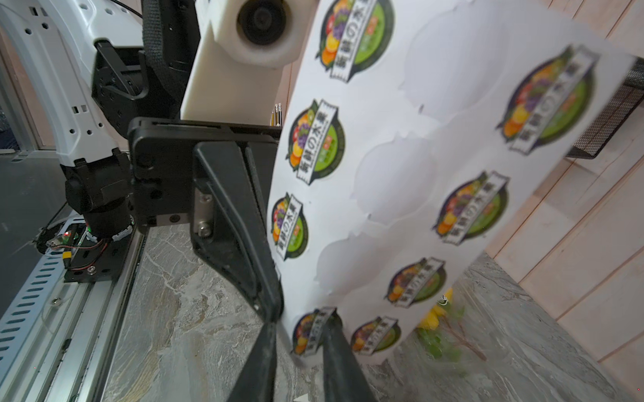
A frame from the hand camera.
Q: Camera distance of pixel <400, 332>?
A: 0.093m
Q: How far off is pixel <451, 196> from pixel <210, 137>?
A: 0.108m
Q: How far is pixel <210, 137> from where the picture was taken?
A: 0.123m
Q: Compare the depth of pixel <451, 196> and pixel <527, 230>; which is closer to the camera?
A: pixel <451, 196>
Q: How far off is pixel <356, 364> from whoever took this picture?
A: 0.074m
